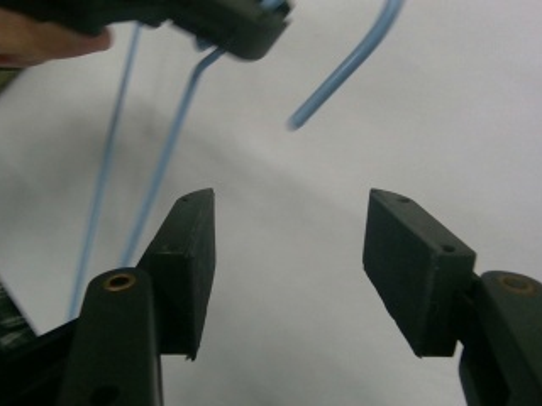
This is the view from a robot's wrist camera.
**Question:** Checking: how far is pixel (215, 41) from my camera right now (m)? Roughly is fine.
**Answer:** I'd say 0.14 meters.

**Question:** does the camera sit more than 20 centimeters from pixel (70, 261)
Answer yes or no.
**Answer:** yes

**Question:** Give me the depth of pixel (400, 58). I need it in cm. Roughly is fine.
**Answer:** Somewhere near 25 centimeters.

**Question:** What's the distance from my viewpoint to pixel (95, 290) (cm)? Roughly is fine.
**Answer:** Depth: 7 centimeters.

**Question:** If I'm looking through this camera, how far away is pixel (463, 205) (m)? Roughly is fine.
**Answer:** Maybe 0.22 meters.

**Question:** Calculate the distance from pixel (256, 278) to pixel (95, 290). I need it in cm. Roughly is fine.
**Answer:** That's roughly 17 centimeters.

